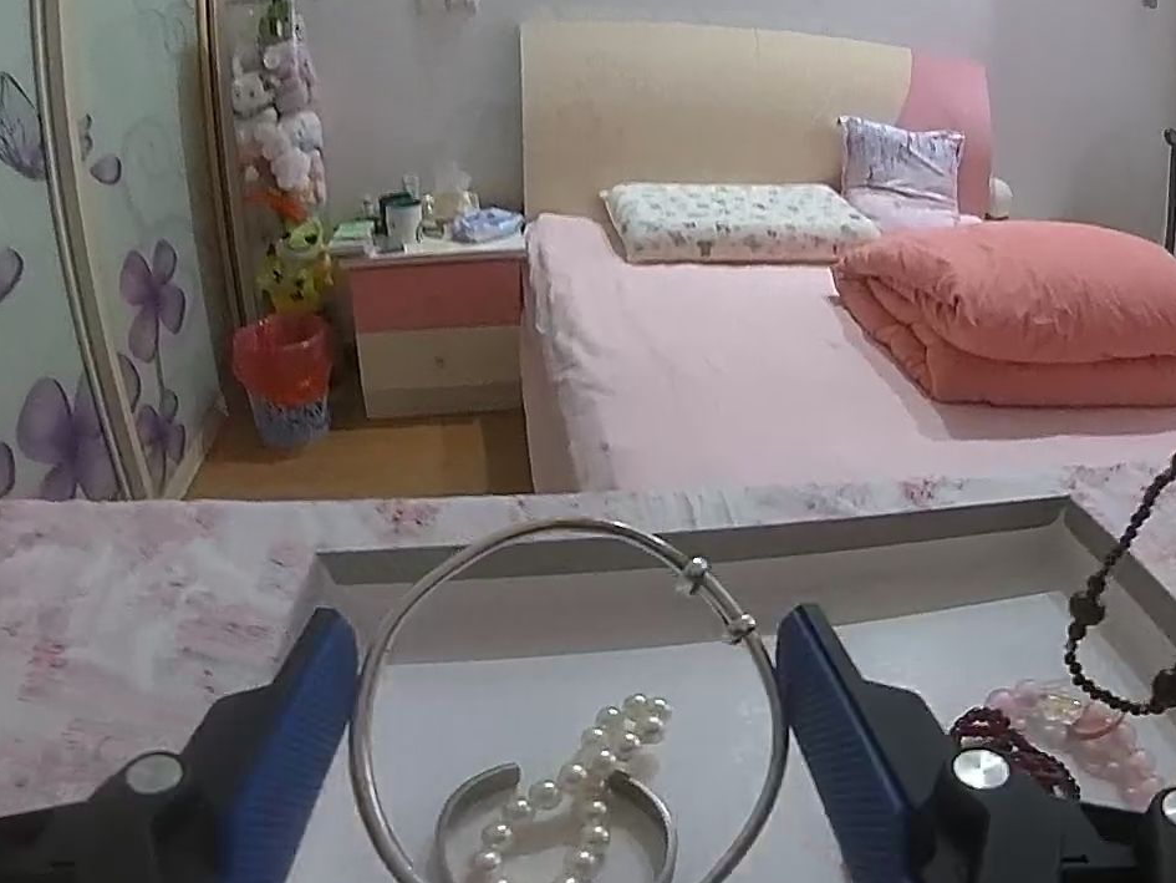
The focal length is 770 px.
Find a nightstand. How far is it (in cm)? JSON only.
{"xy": [437, 313], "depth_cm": 189.7}
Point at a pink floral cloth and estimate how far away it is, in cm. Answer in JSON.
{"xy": [9, 650], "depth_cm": 25.1}
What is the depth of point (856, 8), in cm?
193.6
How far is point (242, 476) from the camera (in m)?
1.77
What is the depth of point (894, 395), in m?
1.16
